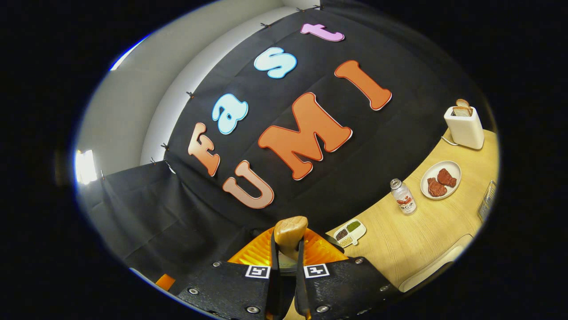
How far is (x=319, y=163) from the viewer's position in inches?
24.37

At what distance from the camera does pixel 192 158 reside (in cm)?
86.3

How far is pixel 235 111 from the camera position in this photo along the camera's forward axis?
2.186 feet

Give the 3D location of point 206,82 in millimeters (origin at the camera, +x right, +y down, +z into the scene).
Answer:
(-507, -584, 663)

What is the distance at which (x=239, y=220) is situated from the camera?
93.4cm

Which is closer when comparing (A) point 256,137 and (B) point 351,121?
(B) point 351,121

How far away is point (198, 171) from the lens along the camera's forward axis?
2.915ft

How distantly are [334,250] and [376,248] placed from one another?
53.9 centimetres

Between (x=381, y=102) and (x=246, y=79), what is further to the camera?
(x=246, y=79)

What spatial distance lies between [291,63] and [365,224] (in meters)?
0.956

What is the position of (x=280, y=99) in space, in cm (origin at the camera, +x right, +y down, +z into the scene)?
(-2.4, -32.4, 58.8)

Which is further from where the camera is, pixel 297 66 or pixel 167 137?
pixel 167 137

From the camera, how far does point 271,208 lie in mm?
774

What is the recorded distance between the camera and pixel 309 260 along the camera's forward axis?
0.078m

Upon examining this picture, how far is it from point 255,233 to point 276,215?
13.14 inches

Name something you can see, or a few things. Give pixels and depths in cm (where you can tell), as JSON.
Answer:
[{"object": "wire basket", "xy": [486, 206]}, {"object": "small divided dish", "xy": [349, 232], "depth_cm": 59.4}, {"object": "bottle", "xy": [403, 202], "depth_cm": 36.3}, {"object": "table", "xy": [412, 240]}]

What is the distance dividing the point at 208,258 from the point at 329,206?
2.669 ft

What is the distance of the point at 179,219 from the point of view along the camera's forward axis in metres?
0.685
